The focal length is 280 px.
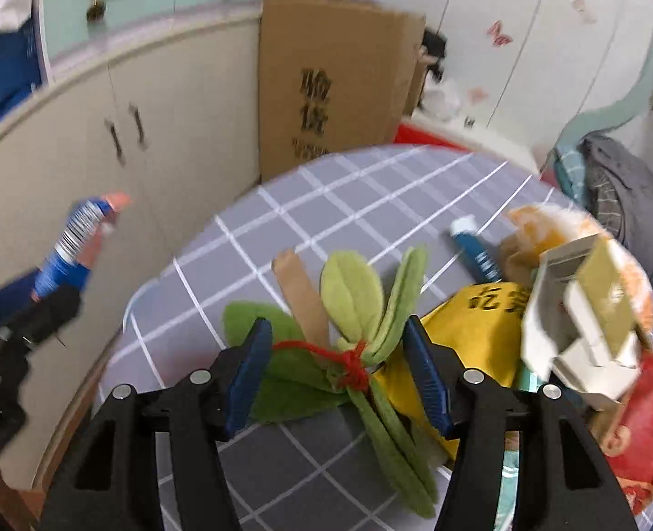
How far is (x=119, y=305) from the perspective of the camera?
2.249ft

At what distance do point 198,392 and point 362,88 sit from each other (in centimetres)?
81.1

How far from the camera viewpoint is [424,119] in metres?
1.018

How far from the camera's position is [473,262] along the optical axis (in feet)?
0.539

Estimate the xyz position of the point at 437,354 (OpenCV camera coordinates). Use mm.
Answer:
(37, 31, 88)

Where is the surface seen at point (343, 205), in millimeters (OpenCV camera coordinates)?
(12, -41, 192)

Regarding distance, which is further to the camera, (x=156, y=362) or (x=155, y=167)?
(x=155, y=167)

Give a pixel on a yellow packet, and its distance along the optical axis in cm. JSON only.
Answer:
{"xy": [481, 317], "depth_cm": 10.8}

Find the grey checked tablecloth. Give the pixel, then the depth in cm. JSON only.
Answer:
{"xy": [358, 198], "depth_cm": 19.8}

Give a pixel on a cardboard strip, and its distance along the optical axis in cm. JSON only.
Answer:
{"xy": [299, 289], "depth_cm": 15.0}

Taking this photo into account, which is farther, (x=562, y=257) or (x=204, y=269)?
(x=204, y=269)

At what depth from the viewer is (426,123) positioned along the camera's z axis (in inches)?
39.63

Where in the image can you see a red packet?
(651,422)

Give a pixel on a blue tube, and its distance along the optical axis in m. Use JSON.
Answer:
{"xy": [472, 243], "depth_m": 0.165}

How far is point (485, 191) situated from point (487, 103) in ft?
4.120

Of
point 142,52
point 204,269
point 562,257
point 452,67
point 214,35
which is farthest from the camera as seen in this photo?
point 452,67

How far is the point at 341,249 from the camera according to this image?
16.9cm

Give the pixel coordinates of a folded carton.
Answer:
(578, 308)

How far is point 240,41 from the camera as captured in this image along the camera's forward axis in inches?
24.30

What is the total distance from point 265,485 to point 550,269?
153mm

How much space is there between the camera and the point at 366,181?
0.211 metres

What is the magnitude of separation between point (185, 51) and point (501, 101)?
133.4cm

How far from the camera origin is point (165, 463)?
88 mm
